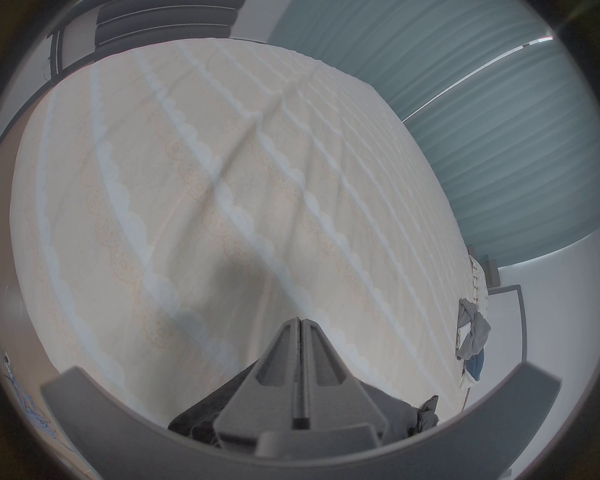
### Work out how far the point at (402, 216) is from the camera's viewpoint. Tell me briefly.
287 mm.

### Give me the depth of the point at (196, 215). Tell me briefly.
The depth is 107 mm.

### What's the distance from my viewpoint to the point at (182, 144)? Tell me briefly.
Depth: 112 mm.

